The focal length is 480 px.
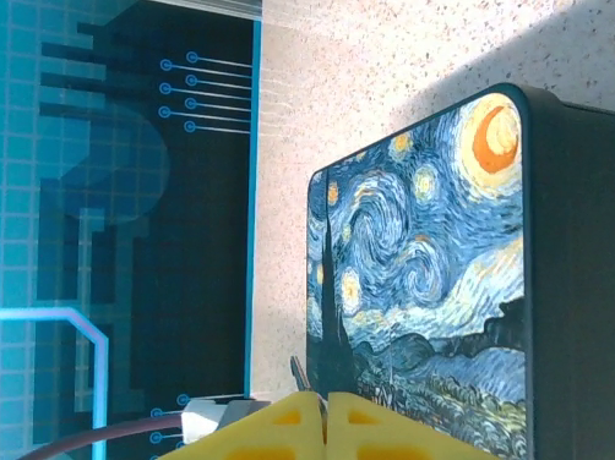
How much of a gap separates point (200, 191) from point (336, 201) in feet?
1.79

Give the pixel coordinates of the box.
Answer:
(429, 272)

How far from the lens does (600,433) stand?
135 millimetres

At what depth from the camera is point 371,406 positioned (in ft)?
0.27

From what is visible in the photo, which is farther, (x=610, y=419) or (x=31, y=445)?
(x=31, y=445)

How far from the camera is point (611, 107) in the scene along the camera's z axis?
0.617ft

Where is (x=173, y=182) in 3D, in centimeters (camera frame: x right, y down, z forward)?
(-20.8, -7.3, 75.1)

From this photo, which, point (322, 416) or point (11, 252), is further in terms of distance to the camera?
point (11, 252)

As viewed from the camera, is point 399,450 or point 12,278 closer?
point 399,450

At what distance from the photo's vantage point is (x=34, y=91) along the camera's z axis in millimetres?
688

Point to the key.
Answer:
(298, 377)

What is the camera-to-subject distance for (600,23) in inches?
7.67

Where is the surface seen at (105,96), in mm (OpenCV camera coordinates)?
(-299, -199, 720)

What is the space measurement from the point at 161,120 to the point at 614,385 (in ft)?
2.36

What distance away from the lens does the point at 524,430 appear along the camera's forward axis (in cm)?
12.8

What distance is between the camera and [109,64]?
0.72 meters

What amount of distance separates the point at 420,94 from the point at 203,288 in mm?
537

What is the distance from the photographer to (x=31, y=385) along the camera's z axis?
0.68m

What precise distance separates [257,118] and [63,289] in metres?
0.39
